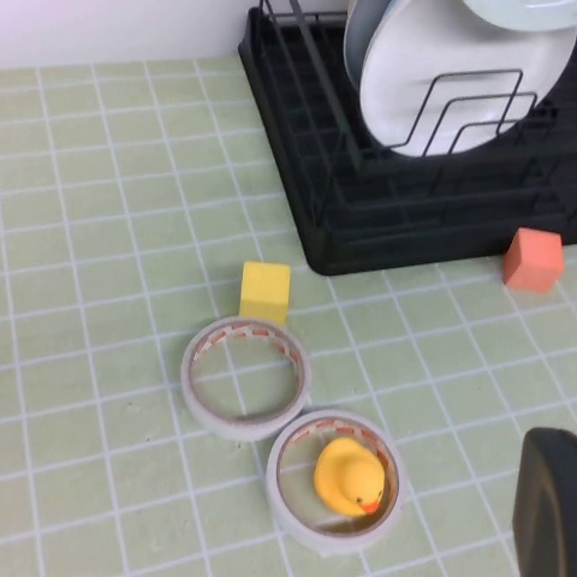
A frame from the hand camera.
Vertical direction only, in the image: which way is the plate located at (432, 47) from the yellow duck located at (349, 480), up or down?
up
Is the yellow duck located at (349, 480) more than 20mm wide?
yes
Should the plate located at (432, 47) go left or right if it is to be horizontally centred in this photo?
left
